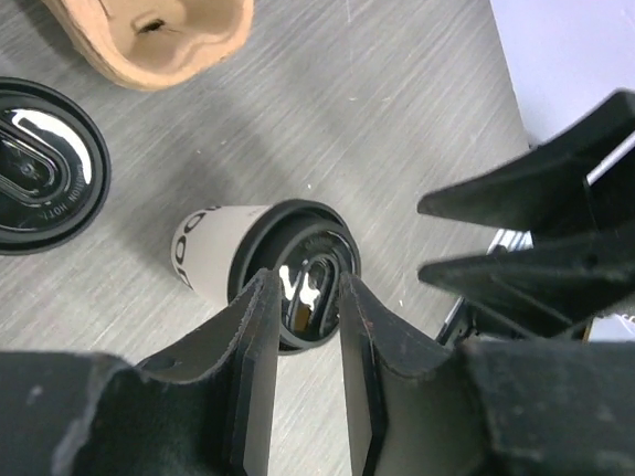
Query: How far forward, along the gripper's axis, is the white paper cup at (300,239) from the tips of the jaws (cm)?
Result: Roughly 5.3 centimetres ahead of the tips.
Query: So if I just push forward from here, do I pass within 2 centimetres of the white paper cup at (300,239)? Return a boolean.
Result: False
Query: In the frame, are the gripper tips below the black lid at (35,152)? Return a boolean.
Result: True.
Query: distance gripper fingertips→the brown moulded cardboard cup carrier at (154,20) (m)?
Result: The brown moulded cardboard cup carrier at (154,20) is 0.206 metres away.
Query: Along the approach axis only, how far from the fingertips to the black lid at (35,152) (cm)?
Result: 8.4 centimetres along the approach axis.
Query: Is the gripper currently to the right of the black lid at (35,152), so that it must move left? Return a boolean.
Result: True
